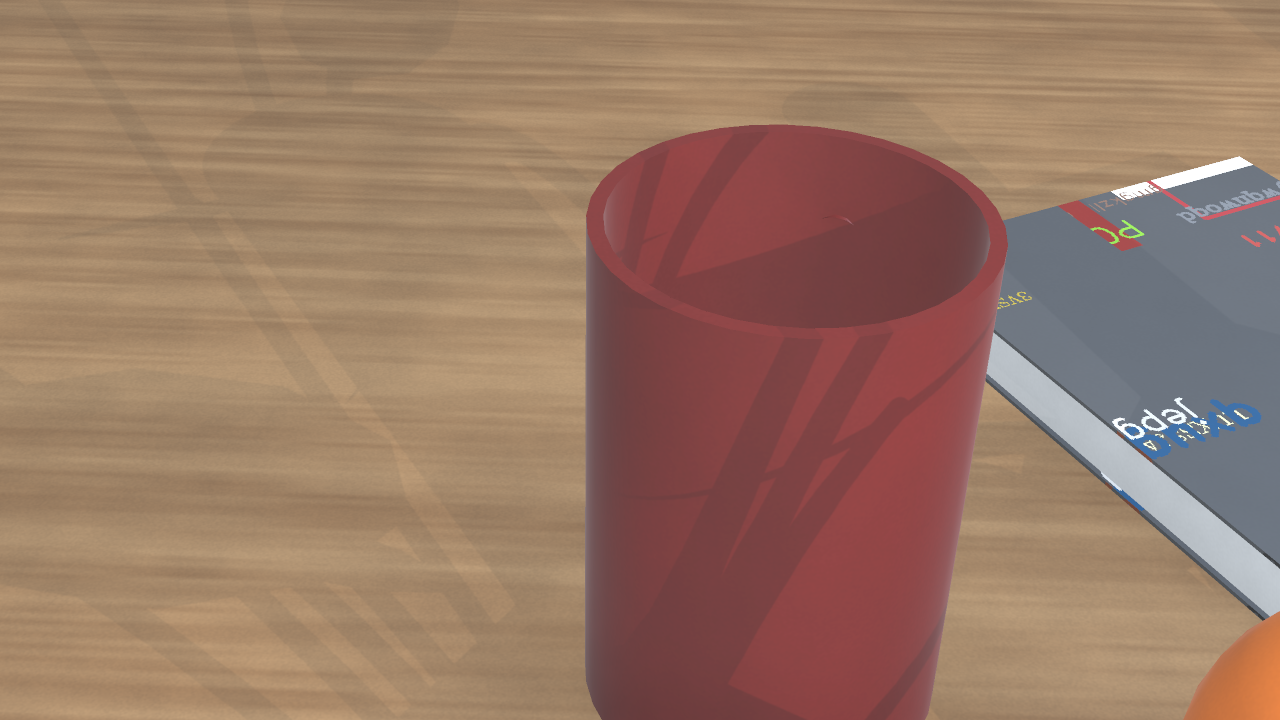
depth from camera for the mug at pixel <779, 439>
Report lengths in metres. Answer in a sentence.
I'd say 0.278 m.
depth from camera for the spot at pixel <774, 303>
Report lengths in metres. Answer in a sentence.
I'd say 0.346 m.
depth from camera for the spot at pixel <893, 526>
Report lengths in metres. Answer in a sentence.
I'd say 0.294 m.
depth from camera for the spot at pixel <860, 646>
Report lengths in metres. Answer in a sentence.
I'd say 0.309 m.
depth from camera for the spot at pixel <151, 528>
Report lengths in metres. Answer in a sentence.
I'd say 0.390 m.
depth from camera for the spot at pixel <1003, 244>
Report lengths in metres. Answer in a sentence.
I'd say 0.291 m.
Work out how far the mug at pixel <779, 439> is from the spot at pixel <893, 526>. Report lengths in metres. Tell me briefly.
Close to 0.031 m.
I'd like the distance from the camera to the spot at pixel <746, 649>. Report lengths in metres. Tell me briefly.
Approximately 0.306 m.
